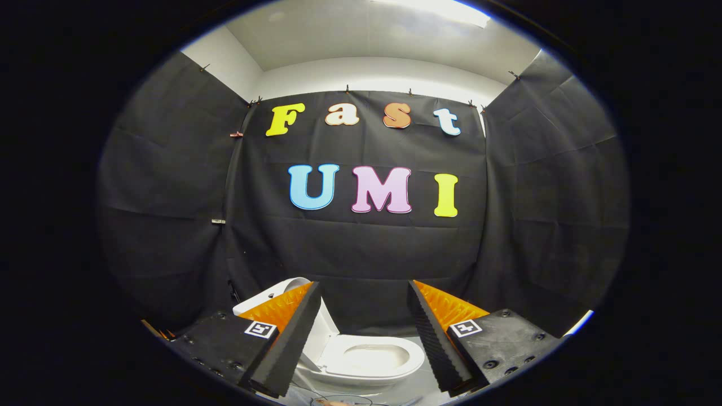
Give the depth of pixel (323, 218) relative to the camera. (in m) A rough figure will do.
Around 1.0 m.
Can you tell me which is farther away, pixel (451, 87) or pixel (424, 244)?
Pixel (451, 87).
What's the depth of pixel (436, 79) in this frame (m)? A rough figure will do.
Around 1.3 m.
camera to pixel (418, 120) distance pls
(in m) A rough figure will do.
Around 1.2 m.
